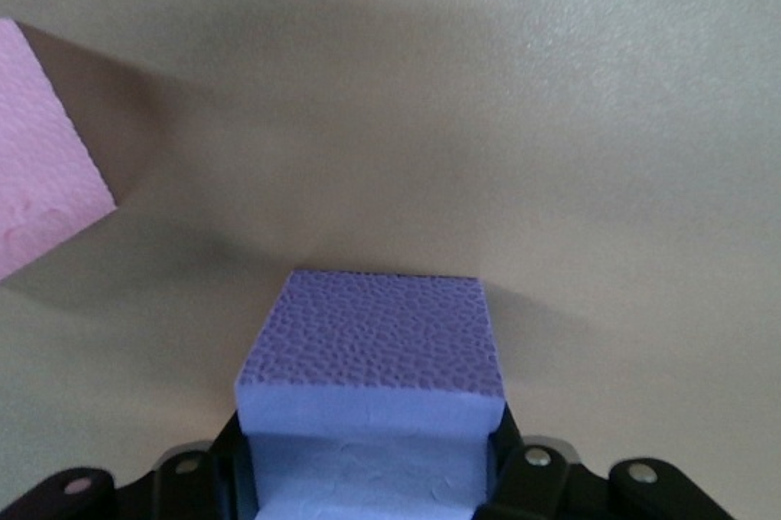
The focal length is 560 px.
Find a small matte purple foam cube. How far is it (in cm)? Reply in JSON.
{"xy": [372, 398], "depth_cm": 12.0}
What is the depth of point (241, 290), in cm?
17.8
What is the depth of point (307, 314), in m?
0.147
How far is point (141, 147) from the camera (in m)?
0.164
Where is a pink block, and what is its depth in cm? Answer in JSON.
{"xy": [26, 186], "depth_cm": 13.8}
